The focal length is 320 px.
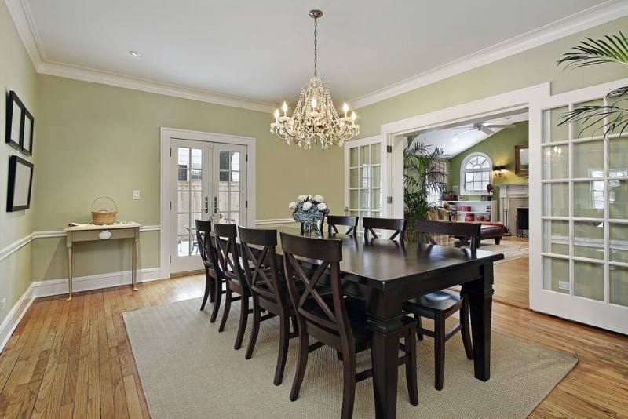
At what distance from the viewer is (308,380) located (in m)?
1.92

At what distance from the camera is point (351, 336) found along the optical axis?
4.91 ft

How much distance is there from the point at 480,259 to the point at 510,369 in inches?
32.4

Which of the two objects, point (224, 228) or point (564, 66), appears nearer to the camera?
point (224, 228)

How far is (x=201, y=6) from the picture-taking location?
258cm

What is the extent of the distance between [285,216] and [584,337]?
156 inches

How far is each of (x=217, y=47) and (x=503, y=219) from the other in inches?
371

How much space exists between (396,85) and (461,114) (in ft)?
3.45

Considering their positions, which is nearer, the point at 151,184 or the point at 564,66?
the point at 564,66

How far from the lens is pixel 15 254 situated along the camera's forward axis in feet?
9.23

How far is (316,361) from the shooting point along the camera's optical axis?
2156 millimetres

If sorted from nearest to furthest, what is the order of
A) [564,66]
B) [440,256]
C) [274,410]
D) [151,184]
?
[274,410]
[440,256]
[564,66]
[151,184]

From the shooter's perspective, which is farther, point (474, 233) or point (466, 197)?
point (466, 197)

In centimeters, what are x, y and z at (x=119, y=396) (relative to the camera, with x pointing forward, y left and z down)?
(178, 108, 104)

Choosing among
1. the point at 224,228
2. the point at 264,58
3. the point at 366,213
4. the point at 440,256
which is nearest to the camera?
the point at 440,256

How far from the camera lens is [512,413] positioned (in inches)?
64.0

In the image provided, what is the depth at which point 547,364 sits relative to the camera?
2111 mm

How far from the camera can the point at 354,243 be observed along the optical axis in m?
2.60

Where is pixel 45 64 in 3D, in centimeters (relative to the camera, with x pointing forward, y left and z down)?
(358, 300, -162)

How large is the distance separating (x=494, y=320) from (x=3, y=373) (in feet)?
12.1

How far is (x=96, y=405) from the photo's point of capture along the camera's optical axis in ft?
5.57

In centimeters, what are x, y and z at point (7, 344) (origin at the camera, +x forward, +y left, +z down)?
(241, 231, 101)

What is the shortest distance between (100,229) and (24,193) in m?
0.78
